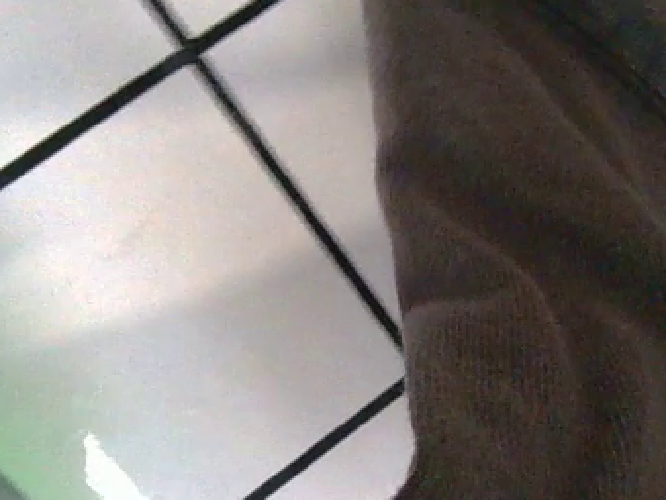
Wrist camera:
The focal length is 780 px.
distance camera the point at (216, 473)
about 20.4 centimeters
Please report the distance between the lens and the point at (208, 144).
about 19.9 centimeters
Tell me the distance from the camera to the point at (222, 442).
about 20.3 centimeters
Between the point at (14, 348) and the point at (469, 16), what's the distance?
about 13.5 centimeters
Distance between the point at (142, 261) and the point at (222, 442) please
about 5.0 centimeters
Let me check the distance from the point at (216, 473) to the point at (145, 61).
about 10.4 centimeters
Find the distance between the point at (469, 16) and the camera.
about 19.0 centimeters
